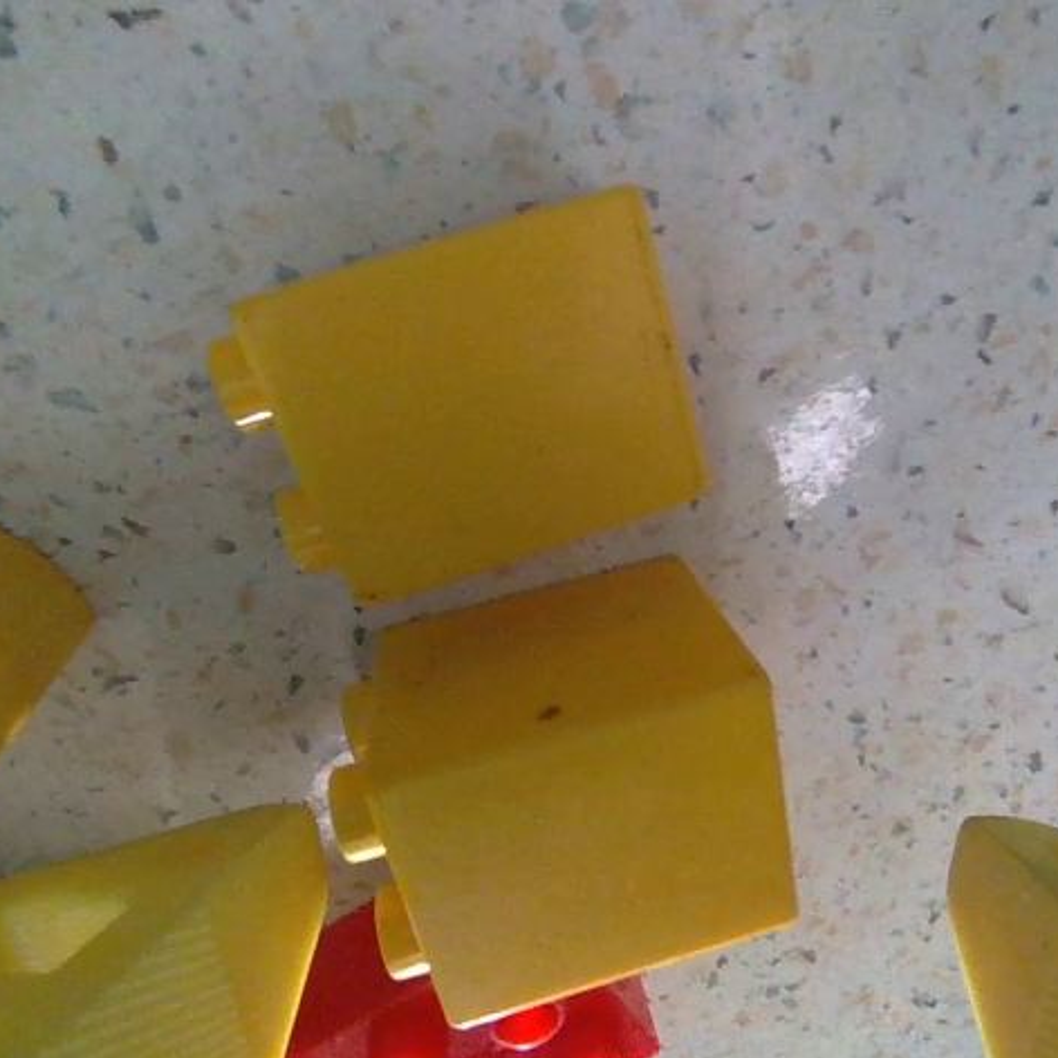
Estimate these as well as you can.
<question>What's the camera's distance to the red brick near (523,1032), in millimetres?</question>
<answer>The estimated depth of the red brick near (523,1032) from the camera is 100 millimetres.</answer>
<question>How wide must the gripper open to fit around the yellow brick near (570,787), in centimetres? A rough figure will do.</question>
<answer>Side to side, the width of the yellow brick near (570,787) is about 4 centimetres.</answer>
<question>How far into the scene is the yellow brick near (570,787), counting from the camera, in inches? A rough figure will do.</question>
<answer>The range from the camera to the yellow brick near (570,787) is 3 inches.</answer>
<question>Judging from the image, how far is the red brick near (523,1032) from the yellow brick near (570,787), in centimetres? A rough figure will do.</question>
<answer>The direct distance between the red brick near (523,1032) and the yellow brick near (570,787) works out to 4 centimetres.</answer>
